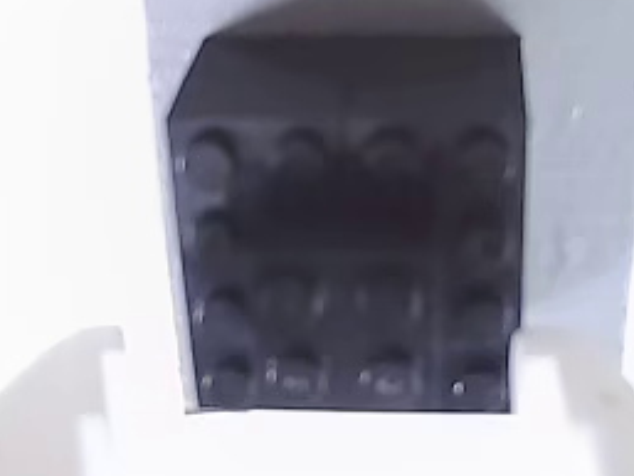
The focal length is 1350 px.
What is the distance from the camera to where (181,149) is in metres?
0.126

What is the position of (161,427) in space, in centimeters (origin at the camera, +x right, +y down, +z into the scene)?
(-1.9, 2.4, 16.5)

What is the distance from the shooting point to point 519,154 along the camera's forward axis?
122 mm

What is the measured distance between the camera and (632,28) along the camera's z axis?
0.438 feet

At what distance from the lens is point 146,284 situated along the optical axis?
156 millimetres

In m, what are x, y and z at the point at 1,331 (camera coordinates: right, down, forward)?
(-0.039, 0.012, 0.162)

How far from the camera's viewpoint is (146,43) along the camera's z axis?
0.142m

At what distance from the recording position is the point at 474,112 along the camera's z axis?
12.3 centimetres

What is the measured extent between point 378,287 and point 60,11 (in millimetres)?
48

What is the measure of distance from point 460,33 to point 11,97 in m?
0.051

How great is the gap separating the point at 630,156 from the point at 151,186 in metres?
0.053

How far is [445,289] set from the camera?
0.406 ft

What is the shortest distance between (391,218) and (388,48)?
0.021 metres

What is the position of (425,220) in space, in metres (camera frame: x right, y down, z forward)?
(0.010, -0.002, 0.124)

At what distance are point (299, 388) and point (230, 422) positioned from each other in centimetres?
3.5

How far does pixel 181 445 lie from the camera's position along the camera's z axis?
16.6 cm

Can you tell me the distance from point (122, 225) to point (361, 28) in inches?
1.45

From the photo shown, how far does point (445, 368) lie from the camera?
0.127 m
